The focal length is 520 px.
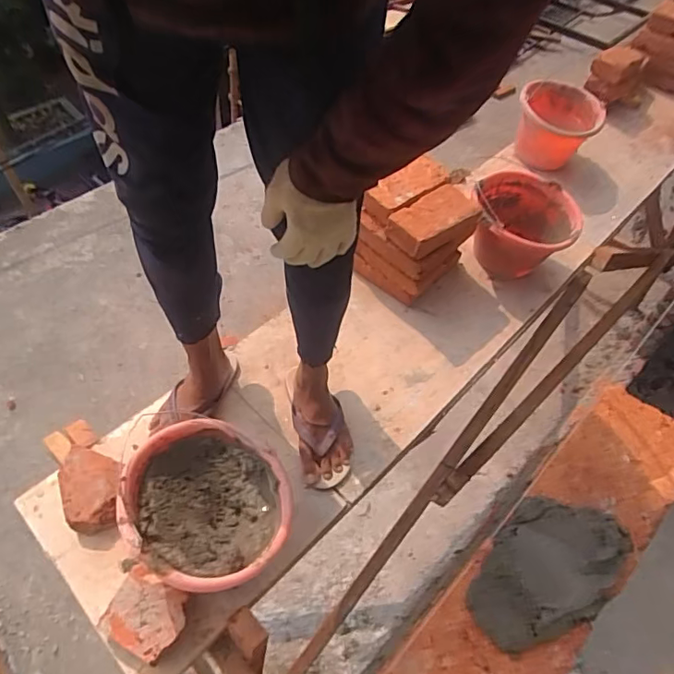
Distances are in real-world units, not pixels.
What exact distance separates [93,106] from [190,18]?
190mm

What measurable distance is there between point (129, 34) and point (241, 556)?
2.074 feet

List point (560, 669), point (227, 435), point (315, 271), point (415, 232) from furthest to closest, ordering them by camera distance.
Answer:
point (415, 232)
point (227, 435)
point (315, 271)
point (560, 669)

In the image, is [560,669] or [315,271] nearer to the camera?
[560,669]

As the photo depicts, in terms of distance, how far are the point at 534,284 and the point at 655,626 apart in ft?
4.887

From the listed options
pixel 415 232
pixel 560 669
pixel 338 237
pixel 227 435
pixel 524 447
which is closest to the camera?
pixel 560 669

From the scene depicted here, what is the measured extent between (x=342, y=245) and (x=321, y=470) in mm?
453

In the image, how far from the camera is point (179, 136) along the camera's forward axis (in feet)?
2.011

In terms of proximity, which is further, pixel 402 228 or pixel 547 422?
pixel 547 422

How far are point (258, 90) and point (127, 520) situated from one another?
0.568m

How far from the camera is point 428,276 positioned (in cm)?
109.8

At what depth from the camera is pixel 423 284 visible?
43.50 inches

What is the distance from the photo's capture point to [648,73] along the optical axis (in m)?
1.749

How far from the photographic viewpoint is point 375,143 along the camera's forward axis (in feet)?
1.592

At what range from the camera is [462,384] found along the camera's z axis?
1082 millimetres

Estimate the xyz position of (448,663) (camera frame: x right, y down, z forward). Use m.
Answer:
(0.084, 0.246, 0.393)

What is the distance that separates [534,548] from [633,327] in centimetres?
253.2

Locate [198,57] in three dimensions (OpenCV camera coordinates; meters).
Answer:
(-0.152, -0.305, 0.568)

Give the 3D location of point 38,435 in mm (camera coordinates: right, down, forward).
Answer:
(-1305, 430, 2274)

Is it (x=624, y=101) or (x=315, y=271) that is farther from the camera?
(x=624, y=101)

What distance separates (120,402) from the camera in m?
2.397

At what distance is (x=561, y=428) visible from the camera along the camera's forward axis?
7.541 ft

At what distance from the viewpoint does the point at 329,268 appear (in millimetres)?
716
